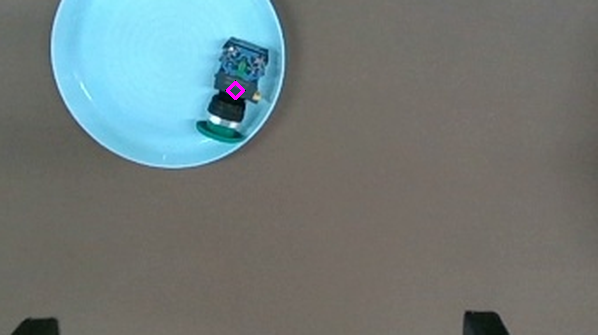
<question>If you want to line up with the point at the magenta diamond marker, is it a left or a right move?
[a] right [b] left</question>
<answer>b</answer>
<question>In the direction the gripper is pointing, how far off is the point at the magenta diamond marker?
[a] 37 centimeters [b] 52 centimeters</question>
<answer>a</answer>
